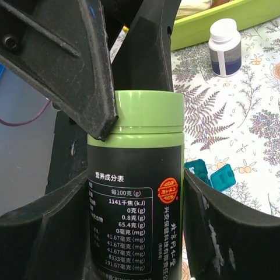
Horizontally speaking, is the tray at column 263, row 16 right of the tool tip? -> yep
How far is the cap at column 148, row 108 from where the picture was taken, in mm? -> 92
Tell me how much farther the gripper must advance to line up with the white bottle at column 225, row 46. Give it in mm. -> 267
